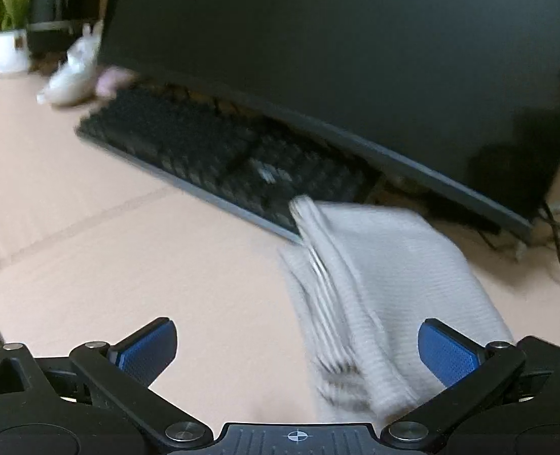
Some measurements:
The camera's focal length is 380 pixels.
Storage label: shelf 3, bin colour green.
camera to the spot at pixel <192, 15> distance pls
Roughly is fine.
438 millimeters.
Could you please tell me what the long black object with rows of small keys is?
A keyboard
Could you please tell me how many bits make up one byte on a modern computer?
Eight bits
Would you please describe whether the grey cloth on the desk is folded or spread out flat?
The grey cloth is folded.
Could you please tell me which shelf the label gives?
Shelf 3
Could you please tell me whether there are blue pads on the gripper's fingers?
Yes, there are blue pads on the gripper's fingers.
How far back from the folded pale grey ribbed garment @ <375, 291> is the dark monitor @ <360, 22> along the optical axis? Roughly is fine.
82 millimeters.
